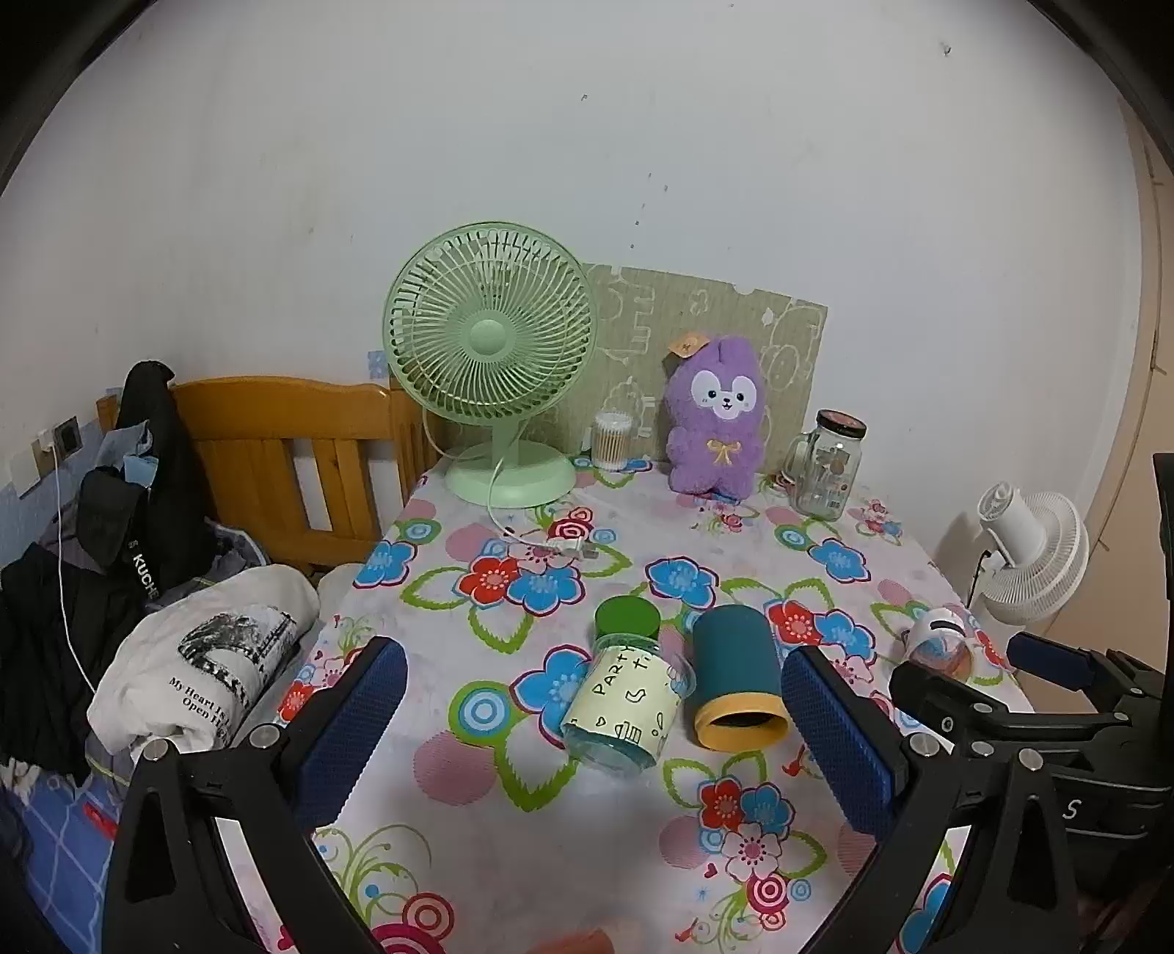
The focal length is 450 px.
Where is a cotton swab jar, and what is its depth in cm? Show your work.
Position in the image: (611, 439)
Edges: (604, 470), (614, 413)
Apparent size = √((614 - 604)² + (470 - 413)²) = 58 px
Real size ≈ 8.4 cm
Depth = focal length × real size / apparent size = 450 × 8.4 / 58 = 65.2 cm
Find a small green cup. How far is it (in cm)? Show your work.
Position in the image: (626, 618)
Edges: (594, 616), (660, 618)
Apparent size = √((660 - 594)² + (618 - 616)²) = 66 px
Real size ≈ 5.0 cm
Depth = focal length × real size / apparent size = 450 × 5.0 / 66 = 34.1 cm
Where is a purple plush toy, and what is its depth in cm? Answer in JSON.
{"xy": [716, 417], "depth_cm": 55.7}
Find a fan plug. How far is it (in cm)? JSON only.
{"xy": [569, 547], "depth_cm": 45.1}
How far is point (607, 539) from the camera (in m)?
0.497
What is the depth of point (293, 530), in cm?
73.8
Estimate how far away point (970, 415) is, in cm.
62.1
